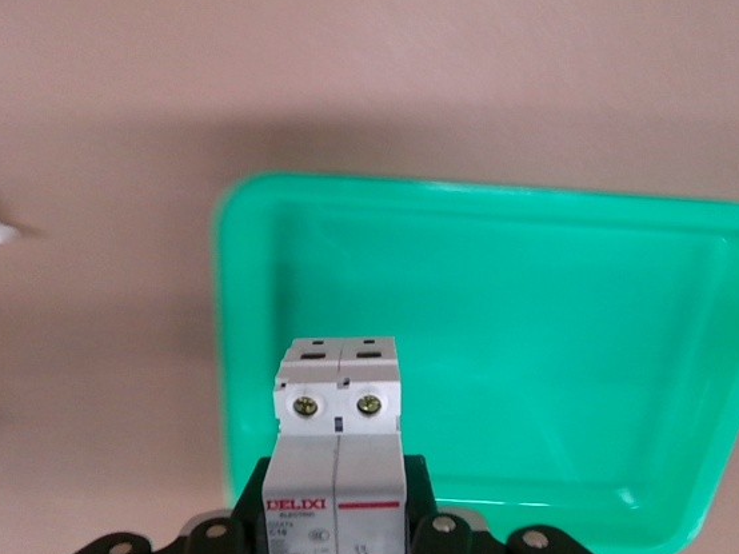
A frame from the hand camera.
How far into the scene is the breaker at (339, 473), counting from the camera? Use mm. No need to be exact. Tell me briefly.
About 134 mm.
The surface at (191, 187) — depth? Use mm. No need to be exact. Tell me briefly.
Roughly 309 mm from the viewpoint.
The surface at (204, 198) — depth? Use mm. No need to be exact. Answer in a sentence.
I'd say 312 mm.
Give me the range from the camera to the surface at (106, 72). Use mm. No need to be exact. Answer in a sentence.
It's roughly 289 mm from the lens.
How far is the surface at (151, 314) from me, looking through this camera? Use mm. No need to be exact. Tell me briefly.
Estimated at 338 mm.
